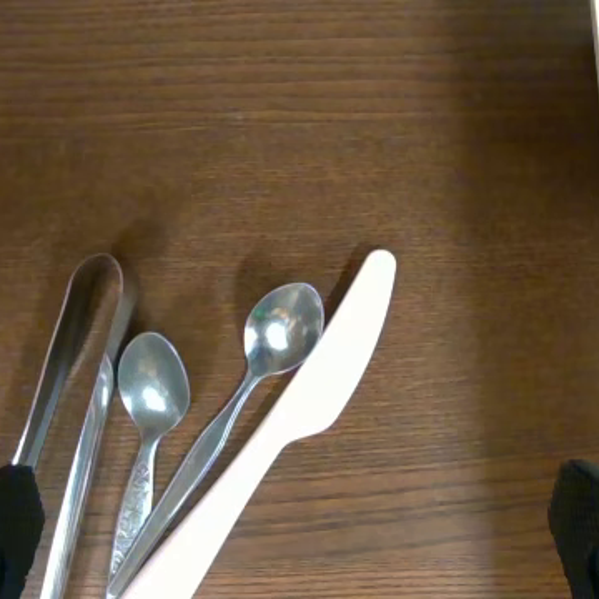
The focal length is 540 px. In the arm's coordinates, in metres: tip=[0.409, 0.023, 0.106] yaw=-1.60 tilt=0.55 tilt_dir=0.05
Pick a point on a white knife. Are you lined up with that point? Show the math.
White knife: pixel (310, 405)
Where the gripper would land: (309, 417)
Gap right in the picture ≈ 0.000 m
Gap up in the picture ≈ 0.005 m
Picture right, in the arm's axes = (cos(yaw), sin(yaw)) = (cos(-1.60), sin(-1.60)) = (-0.029, -1.000)
Picture up, in the arm's axes = (-sin(yaw), cos(yaw)) = (1.000, -0.029)
Move = gap right × picture right + gap up × picture up = 0.000 × (-0.029, -1.000) + 0.005 × (1.000, -0.029) = (0.005, 0.000) m
Goal = tip + move = (0.409, 0.023) + (0.005, 0.000) = (0.414, 0.023) m
Length of the move = √(0.005² + 0.000²) = 0.005 m
Lined up (within 0.02 m)? 0.005 < 0.02, so yes
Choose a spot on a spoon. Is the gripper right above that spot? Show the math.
Spoon: pixel (285, 321)
Where the gripper would land: (309, 417)
Gap right in the picture ≈ -0.009 m
Gap up in the picture ≈ 0.036 m
Picture right, in the arm's axes = (cos(yaw), sin(yaw)) = (cos(-1.60), sin(-1.60)) = (-0.029, -1.000)
Picture up, in the arm's axes = (-sin(yaw), cos(yaw)) = (1.000, -0.029)
Move = gap right × picture right + gap up × picture up = -0.009 × (-0.029, -1.000) + 0.036 × (1.000, -0.029) = (0.036, 0.008) m
Goal = tip + move = (0.409, 0.023) + (0.036, 0.008) = (0.445, 0.031) m
Length of the move = √(0.036² + 0.008²) = 0.037 m
Lined up (within 0.02 m)? 0.037 ≥ 0.02, so no
